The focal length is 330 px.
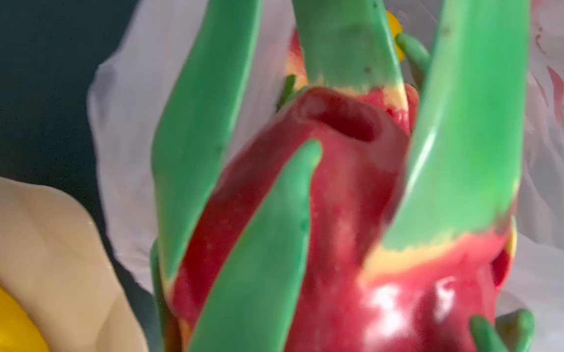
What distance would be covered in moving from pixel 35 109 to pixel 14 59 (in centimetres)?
3.6

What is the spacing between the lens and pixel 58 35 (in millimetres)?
282

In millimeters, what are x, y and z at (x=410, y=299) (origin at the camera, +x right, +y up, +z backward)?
(26, -23, -63)

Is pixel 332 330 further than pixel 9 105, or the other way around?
pixel 9 105

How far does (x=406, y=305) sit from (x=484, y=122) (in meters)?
0.04

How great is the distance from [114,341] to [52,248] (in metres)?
0.07

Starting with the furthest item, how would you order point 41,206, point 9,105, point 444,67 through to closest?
point 9,105, point 41,206, point 444,67

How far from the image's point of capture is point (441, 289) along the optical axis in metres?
0.06

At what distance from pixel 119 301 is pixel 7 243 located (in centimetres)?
8.0

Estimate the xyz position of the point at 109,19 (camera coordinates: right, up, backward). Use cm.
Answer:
(-13.5, 11.6, -29.0)

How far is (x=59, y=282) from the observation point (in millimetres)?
246

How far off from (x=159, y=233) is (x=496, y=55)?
0.244 feet

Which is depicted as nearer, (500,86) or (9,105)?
(500,86)

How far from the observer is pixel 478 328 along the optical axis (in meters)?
0.06

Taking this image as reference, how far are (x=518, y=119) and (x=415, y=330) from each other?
0.144ft

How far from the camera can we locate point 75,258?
23.7 centimetres

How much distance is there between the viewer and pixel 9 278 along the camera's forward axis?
24.3 cm

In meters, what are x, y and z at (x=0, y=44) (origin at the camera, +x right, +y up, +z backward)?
(-0.201, 0.088, -0.274)

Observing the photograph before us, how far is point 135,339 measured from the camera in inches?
8.72

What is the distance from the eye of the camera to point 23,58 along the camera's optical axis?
27.5 centimetres

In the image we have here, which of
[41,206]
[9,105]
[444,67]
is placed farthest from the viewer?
[9,105]

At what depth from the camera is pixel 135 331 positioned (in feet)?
0.73
